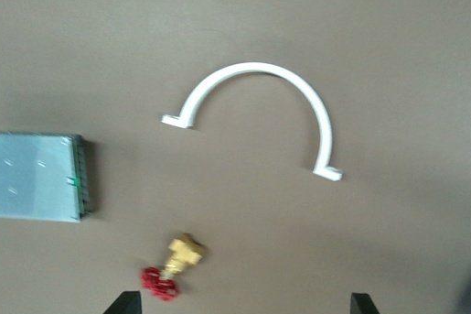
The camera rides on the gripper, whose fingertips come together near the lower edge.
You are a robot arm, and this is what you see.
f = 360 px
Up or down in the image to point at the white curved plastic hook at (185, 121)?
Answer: Up.
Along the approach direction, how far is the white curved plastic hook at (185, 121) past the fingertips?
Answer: About 0.223 m.
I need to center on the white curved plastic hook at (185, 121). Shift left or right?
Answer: Left.
